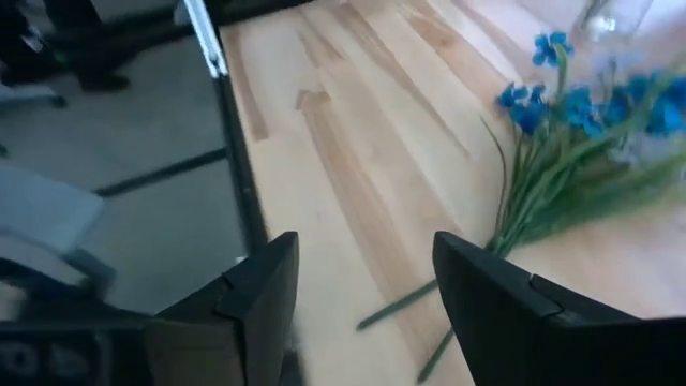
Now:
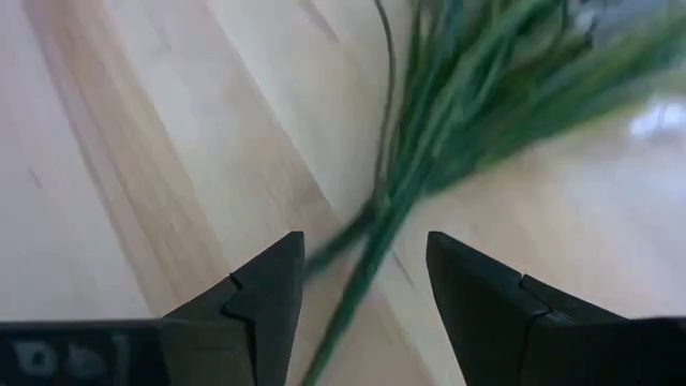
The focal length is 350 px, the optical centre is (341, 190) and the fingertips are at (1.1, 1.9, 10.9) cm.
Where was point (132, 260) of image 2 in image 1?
[365, 257]
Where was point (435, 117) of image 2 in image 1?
[528, 201]
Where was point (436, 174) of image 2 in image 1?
[528, 230]
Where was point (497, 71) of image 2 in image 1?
[565, 181]
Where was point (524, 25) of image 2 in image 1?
[581, 158]
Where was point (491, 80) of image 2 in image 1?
[561, 186]
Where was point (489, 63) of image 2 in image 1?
[560, 176]
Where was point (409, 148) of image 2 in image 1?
[513, 216]
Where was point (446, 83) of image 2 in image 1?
[534, 185]
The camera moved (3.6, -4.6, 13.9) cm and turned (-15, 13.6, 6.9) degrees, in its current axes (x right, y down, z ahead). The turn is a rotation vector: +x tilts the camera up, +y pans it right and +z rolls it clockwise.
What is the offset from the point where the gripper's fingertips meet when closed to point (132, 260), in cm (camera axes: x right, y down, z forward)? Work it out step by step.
Match in image 1: (365, 257)
Lens distortion: small
Without the rotation = (365, 257) rotated by (15, -13.6, -6.9) degrees = (284, 166)
Disparity in x = 284 - 132 = 152 px
Pixels from centre = 284 - 341 = -57 px
Depth = (focal length * move right - pixels from centre * move ahead) / disparity = (350 * 3.6 - (-57) * 13.9) / 152 = (1260 - (-792.3)) / 152 = 2052.3 / 152 = 13.5 cm
Right of the camera = (x - centre x) * depth / focal length = (132 - 341) * 13.5 / 350 = -8.1 cm
Down from the camera = (y - centre y) * depth / focal length = (260 - 190) * 13.5 / 350 = 2.7 cm
Offset = (right, down, depth) - fingertips = (-8.1, 2.7, 13.5) - (1.1, 1.9, 10.9) = (-9.2, 0.8, 2.6) cm
Is that point where the fingertips would close? no
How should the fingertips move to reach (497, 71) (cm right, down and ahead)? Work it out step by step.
Match in image 1: (565, 181)
Lens distortion: small, but the shift is too small to rely on once the turn is undone
Depth by eye: about 15.4 cm
Right of the camera: about 7.0 cm
Down from the camera: about -5.3 cm
Offset = (right, down, depth) - fingertips = (7.0, -5.3, 15.4) - (1.1, 1.9, 10.9) = (5.9, -7.2, 4.5) cm
Is that point where the fingertips would close? no
